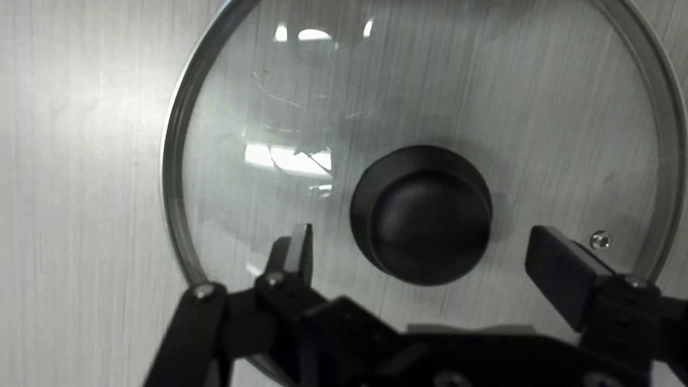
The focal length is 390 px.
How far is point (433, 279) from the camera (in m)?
0.17
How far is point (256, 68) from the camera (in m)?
0.19
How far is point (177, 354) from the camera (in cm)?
8.6
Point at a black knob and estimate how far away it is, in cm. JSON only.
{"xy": [427, 220], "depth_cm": 15.6}
